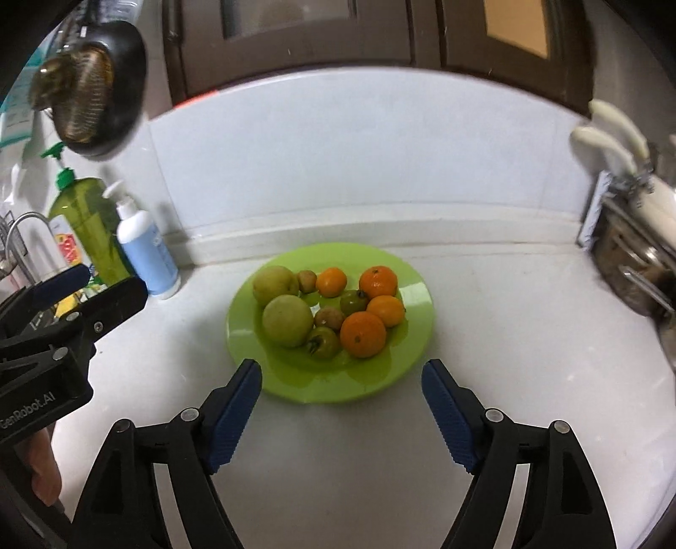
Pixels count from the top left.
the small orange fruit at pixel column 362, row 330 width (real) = 0.040 m.
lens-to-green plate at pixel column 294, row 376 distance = 0.219 m.
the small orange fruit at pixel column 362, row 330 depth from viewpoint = 0.219 m.
